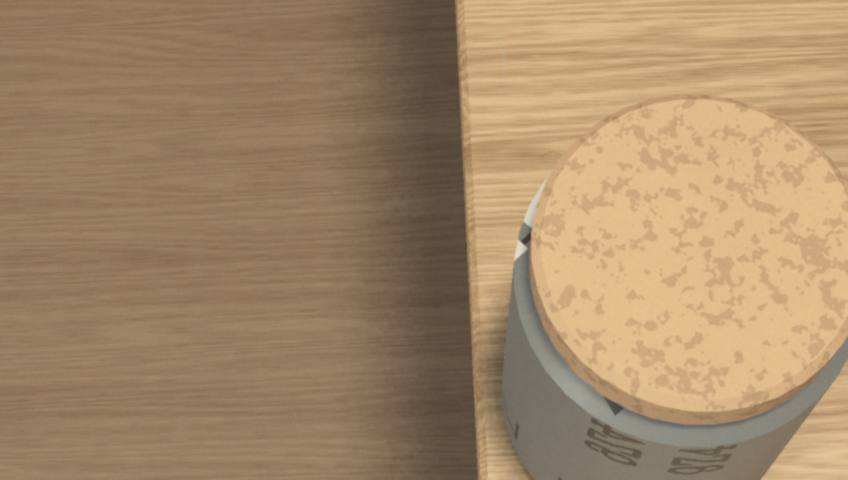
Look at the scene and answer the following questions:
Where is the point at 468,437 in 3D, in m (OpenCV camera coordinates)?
(0.028, 0.124, 1.164)

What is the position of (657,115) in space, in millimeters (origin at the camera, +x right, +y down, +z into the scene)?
(50, -26, 394)

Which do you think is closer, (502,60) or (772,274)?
(772,274)

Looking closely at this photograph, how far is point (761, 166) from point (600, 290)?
44mm

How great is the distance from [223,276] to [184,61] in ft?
0.514

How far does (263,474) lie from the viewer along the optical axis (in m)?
1.157

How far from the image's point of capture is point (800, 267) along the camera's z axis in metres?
0.382

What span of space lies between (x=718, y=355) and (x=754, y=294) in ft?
0.050

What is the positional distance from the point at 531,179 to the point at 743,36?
0.076m

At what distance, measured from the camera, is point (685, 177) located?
0.389m

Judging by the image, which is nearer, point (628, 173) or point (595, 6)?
point (628, 173)

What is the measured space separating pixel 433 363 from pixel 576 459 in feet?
2.452

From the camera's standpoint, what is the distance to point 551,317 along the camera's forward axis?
0.381 metres

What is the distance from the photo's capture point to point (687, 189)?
1.275 ft

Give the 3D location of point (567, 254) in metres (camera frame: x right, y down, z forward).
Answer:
(0.030, 0.003, 0.384)

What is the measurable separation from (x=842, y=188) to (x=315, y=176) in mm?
852

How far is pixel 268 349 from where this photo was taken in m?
1.184

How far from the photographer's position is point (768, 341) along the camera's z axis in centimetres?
37.7

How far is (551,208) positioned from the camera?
15.25 inches

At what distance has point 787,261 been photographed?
1.256 feet
